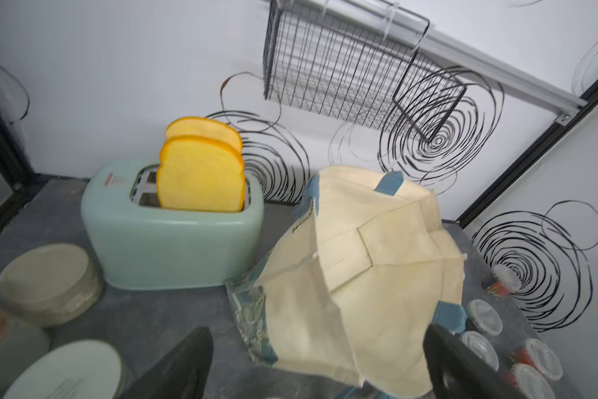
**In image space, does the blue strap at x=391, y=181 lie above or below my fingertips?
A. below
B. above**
B. above

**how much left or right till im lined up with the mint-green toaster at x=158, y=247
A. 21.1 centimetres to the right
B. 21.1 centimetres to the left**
B. 21.1 centimetres to the left

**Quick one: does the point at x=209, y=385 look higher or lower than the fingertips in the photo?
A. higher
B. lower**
B. lower

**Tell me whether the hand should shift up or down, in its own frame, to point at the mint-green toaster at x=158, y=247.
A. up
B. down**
B. down

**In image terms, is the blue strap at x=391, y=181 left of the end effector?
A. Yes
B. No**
B. No

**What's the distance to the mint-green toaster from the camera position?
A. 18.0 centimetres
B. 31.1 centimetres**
B. 31.1 centimetres

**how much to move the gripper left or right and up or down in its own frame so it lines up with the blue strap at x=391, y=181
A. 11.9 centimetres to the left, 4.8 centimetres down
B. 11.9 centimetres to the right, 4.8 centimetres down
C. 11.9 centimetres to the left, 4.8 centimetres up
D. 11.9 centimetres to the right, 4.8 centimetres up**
B. 11.9 centimetres to the right, 4.8 centimetres down

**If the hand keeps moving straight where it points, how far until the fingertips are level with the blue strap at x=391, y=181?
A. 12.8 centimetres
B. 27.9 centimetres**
B. 27.9 centimetres

